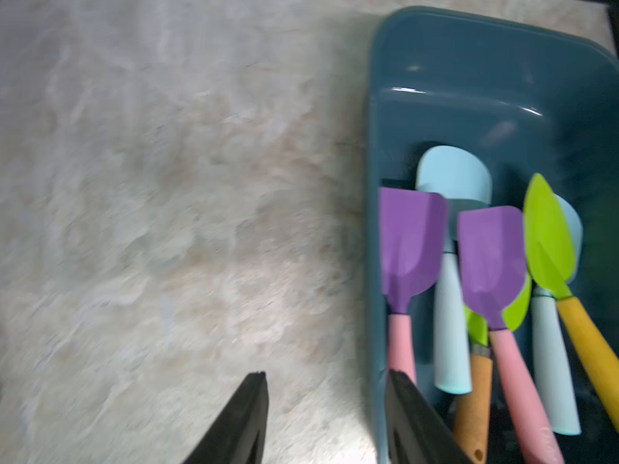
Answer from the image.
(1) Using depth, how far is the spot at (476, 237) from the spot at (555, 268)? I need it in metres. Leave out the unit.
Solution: 0.089
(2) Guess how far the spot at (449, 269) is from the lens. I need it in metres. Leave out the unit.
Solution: 0.220
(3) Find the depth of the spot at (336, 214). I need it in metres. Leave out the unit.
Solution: 0.239
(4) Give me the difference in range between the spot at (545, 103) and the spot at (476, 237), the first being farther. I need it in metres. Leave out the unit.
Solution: 0.044
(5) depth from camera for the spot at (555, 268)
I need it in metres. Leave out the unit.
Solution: 0.231
